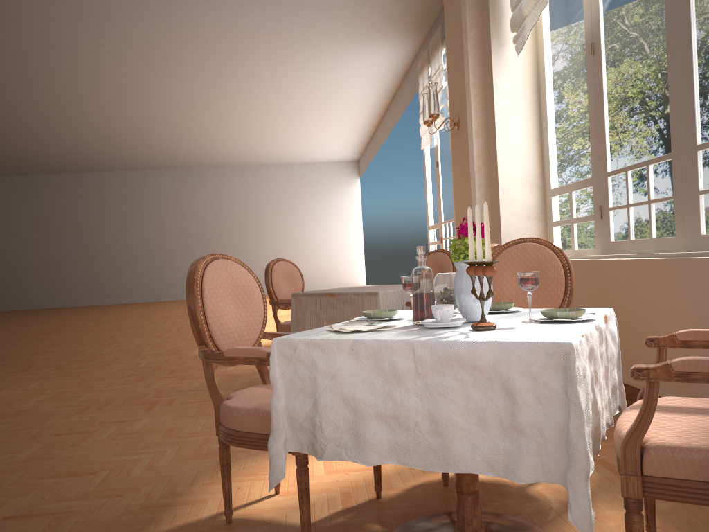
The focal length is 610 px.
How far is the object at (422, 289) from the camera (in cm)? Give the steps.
Endpoints: (419, 245), (420, 323)
True size ≈ 22.3 cm
Apparent size = sqrt((420 - 419)^2 + (323 - 245)^2) = 78 px
Depth = focal length * true size / apparent size = 610 * 22.3 / 78 = 174.4 cm
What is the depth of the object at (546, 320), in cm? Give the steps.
Endpoints: (532, 322), (593, 317)
True size ≈ 16.7 cm
Apparent size = sqrt((593 - 532)^2 + (322 - 317)^2) = 61 px
Depth = focal length * true size / apparent size = 610 * 16.7 / 61 = 167.0 cm
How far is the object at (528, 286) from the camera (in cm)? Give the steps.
Endpoints: (528, 271), (530, 322)
True size ≈ 13.7 cm
Apparent size = sqrt((530 - 528)^2 + (322 - 271)^2) = 51 px
Depth = focal length * true size / apparent size = 610 * 13.7 / 51 = 163.9 cm
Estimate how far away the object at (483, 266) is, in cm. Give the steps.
Endpoints: (483, 204), (483, 330)
True size ≈ 32.3 cm
Apparent size = 330 - 204 = 126 px
Depth = focal length * true size / apparent size = 610 * 32.3 / 126 = 156.4 cm
